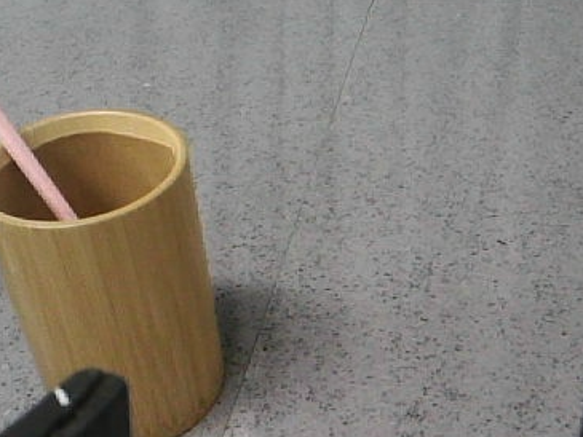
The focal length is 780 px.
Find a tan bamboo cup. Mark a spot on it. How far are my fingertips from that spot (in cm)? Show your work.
Where the fingertips would meet: pixel (357, 420), depth ≈ 11.7 cm
Tan bamboo cup: pixel (109, 287), depth ≈ 29.8 cm
Forward = object depth - fingertip depth = 29.8 - 11.7 = 18.1 cm
Right of the fingertips ≈ -8.9 cm
Down from the fingertips ≈ -0.1 cm
Straight-line distance = sqrt(forward^2 + right^2 + down^2) = sqrt(18.1^2 + (-8.9)^2 + (-0.1)^2) = 20.2 cm
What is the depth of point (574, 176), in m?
0.508
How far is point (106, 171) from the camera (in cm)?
35.3
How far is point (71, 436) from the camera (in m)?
0.094
